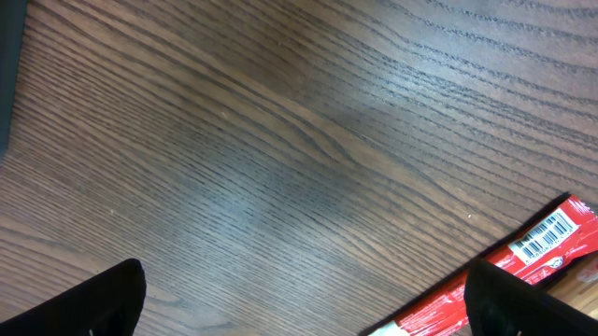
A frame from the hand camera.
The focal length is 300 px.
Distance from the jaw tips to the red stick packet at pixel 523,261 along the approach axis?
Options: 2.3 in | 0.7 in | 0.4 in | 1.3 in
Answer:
2.3 in
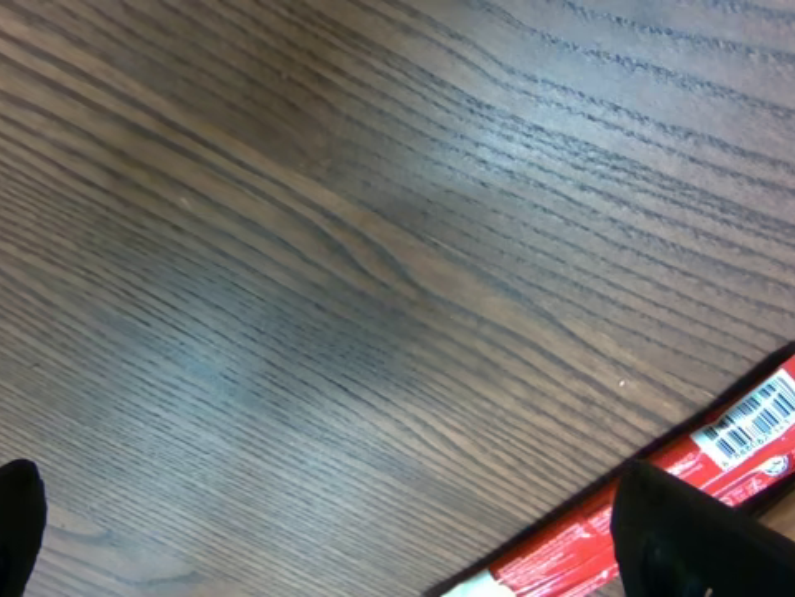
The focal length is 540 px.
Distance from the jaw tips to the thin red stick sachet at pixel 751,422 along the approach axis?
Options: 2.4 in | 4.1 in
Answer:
2.4 in
